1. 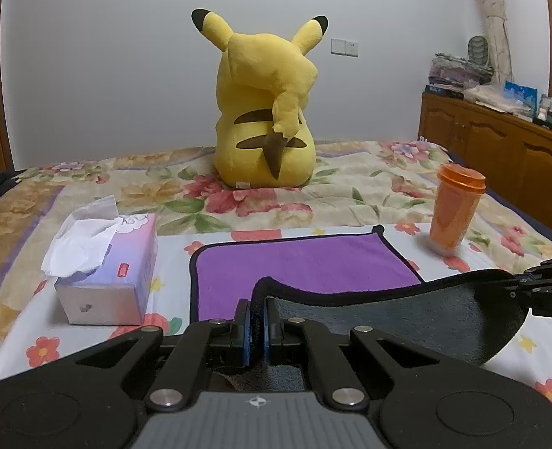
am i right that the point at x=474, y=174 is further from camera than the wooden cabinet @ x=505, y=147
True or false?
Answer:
False.
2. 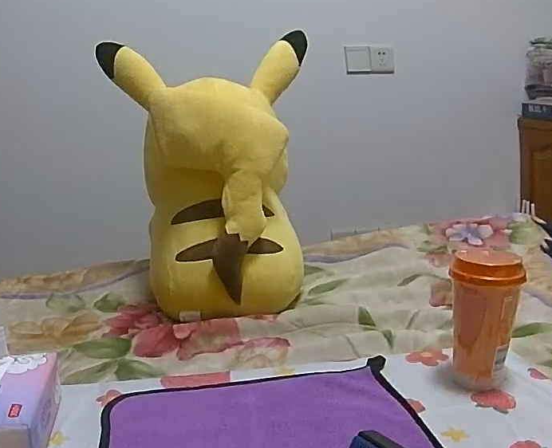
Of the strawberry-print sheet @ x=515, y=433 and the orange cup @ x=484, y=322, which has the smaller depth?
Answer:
strawberry-print sheet
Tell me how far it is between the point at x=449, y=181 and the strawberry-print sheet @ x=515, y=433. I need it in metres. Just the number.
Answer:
1.648
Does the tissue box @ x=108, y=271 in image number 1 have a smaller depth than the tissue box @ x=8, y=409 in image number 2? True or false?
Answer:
True.
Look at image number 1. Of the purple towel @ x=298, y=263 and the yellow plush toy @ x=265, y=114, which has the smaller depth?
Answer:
purple towel
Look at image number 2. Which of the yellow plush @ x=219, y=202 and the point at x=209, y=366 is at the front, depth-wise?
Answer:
point at x=209, y=366
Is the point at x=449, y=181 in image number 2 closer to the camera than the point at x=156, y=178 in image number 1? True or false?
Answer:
False.
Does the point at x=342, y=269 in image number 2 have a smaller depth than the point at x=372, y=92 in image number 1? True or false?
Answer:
True.
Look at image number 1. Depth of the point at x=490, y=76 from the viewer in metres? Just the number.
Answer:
1.404
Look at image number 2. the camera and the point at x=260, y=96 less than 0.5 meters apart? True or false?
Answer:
False.
